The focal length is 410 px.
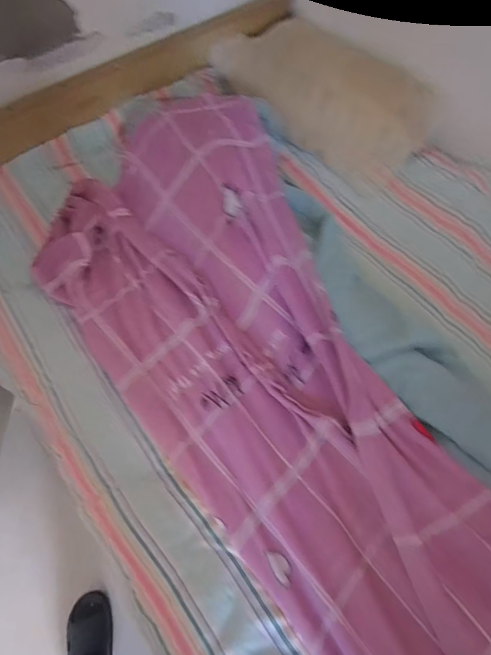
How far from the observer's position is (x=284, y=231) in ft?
3.197

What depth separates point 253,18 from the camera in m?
1.411

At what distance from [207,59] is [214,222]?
72.8 centimetres

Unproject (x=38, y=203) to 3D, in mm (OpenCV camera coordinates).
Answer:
(-571, -341, 1140)

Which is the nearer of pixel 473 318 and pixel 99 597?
pixel 473 318

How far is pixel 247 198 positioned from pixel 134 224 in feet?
1.000

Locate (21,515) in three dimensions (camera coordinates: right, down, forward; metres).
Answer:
(-0.697, 0.586, 1.288)

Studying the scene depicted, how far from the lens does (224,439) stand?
844 millimetres

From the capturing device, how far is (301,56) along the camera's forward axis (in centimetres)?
127.9

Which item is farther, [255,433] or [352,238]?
[352,238]

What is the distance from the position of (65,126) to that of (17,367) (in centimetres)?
78.4

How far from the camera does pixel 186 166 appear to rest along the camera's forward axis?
1.085 m

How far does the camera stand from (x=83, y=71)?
1.201 m

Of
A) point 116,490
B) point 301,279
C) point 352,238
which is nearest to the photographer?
point 116,490

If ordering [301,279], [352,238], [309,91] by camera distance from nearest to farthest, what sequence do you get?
[301,279] → [352,238] → [309,91]

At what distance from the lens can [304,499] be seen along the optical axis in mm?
798

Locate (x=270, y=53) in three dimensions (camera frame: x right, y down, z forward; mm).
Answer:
(79, -867, 1307)

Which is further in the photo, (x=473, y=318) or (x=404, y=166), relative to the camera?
(x=404, y=166)

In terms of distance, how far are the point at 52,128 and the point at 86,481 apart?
103.1 centimetres

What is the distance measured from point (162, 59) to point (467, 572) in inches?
61.44

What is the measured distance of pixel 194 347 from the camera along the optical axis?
3.030 ft

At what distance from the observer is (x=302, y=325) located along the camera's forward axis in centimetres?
90.8

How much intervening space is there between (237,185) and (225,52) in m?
0.596
